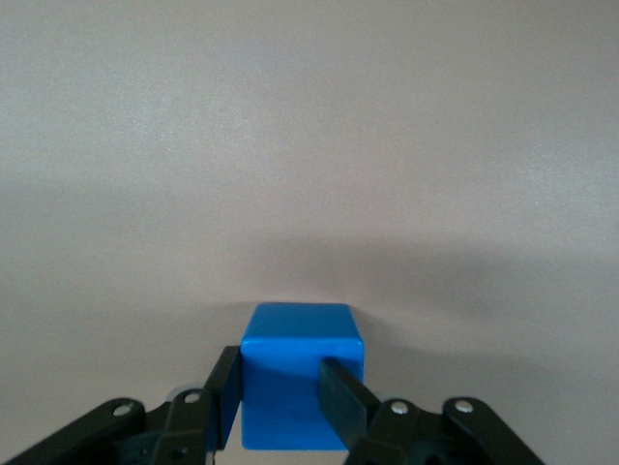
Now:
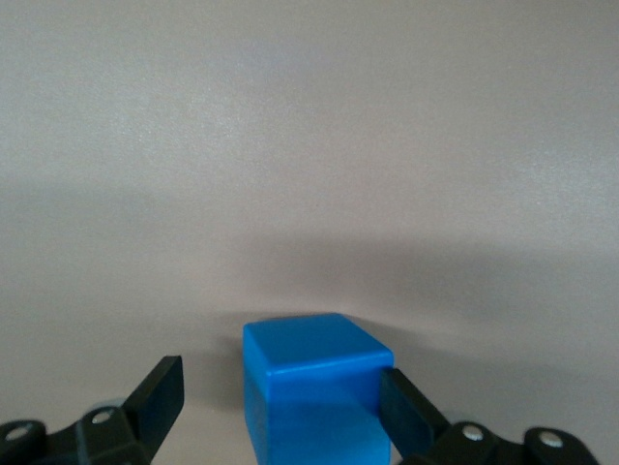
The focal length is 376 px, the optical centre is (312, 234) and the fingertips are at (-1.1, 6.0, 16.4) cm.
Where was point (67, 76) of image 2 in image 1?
[93, 78]
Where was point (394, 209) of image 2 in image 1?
[400, 207]
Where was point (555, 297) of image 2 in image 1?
[549, 292]
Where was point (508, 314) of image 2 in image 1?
[503, 308]
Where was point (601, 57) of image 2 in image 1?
[596, 66]
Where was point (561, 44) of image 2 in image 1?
[559, 53]
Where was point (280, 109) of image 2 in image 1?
[295, 112]
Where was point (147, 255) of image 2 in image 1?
[167, 248]
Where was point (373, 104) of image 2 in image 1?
[383, 108]
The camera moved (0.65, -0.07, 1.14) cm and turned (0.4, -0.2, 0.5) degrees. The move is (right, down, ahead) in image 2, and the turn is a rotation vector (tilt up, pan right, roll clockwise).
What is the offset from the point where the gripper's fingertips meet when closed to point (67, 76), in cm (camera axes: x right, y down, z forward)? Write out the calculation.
Same point in image 1: (93, 78)
Lens distortion: small
Without the rotation = (93, 78) rotated by (-0.4, 0.2, -0.5) degrees = (94, 83)
Shift in x = 94 − 67 = 27 px
Pixels from centre = 94 − 312 = -218 px
Depth = (focal length × move right − pixels from centre × move ahead) / shift = (376 × 0.65 − (-218) × 1.14) / 27 = (244.4 − (-248.52)) / 27 = 492.92 / 27 = 18.3 cm
Right of the camera ≈ -12.1 cm
Down from the camera ≈ -7.8 cm
Offset = (right, down, depth) − fingertips = (-12.1, -7.8, 18.3) − (-1.1, 6.0, 16.4) = (-11.0, -13.8, 1.9) cm
Between the fingers? no
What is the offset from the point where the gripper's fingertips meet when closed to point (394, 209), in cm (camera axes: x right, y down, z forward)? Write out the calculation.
Same point in image 1: (400, 207)
Lens distortion: small
Without the rotation = (400, 207) rotated by (-0.4, 0.2, -0.5) degrees = (401, 209)
Shift in x = 401 − 394 = 7 px, too small to triangulate
Depth by eye ≈ 17.8 cm
Right of the camera = (x − centre x) × depth / focal length = (394 − 312) × 17.8 / 376 = 3.9 cm
Down from the camera = (y − centre y) × depth / focal length = (209 − 234) × 17.8 / 376 = -1.2 cm
Offset = (right, down, depth) − fingertips = (3.9, -1.2, 17.8) − (-1.1, 6.0, 16.4) = (5.0, -7.2, 1.4) cm
Between the fingers? no
